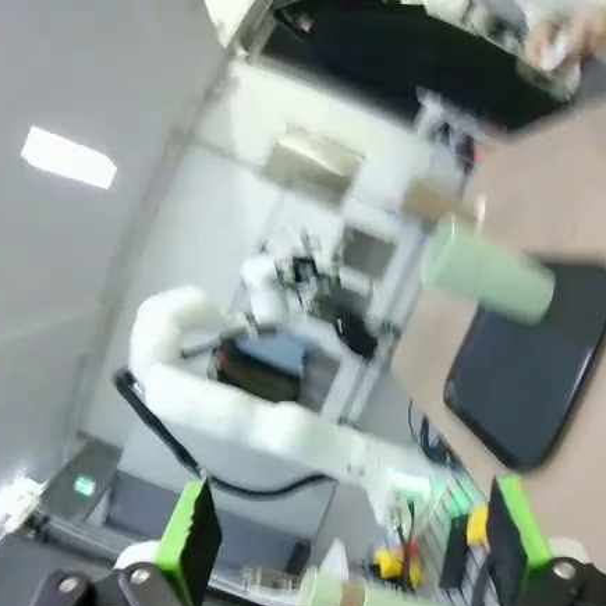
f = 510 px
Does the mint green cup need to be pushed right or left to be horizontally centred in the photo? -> left
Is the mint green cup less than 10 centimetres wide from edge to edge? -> yes
